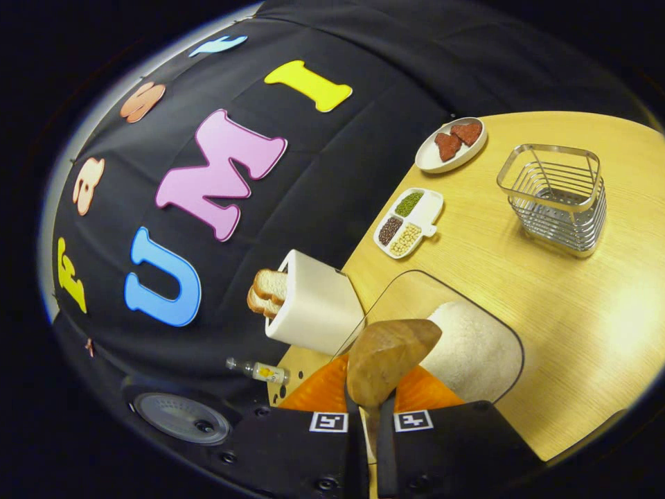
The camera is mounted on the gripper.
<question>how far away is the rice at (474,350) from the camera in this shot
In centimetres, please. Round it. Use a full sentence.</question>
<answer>From the lens, the rice at (474,350) is about 17 cm away.</answer>
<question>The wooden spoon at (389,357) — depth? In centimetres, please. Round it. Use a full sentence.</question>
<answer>The wooden spoon at (389,357) sits 8 cm from the camera.</answer>
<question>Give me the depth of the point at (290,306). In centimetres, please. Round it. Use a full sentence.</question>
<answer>The scene depth at the point at (290,306) is 33 cm.</answer>
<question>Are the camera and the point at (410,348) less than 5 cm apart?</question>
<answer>no</answer>
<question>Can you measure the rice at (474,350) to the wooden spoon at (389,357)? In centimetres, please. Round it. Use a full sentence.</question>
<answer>The distance from the rice at (474,350) to the wooden spoon at (389,357) is 17 cm.</answer>
